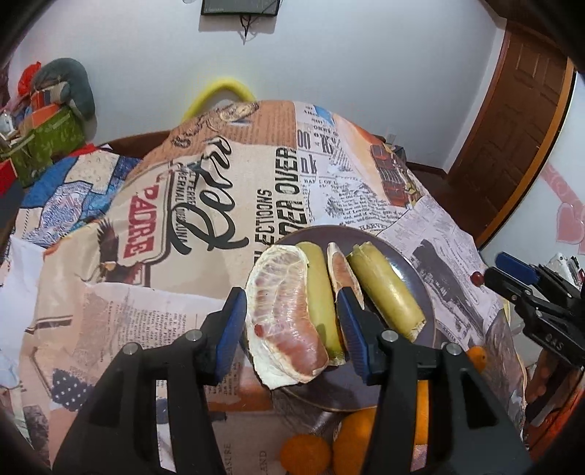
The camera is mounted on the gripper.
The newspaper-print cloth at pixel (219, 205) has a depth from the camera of 30.7 cm.
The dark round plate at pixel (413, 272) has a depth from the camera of 23.0 cm.
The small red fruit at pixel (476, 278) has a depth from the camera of 26.8 cm.
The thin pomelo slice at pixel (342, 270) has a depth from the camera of 19.4 cm.
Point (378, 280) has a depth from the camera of 19.9 cm.
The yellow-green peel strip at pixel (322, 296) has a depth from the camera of 17.7 cm.
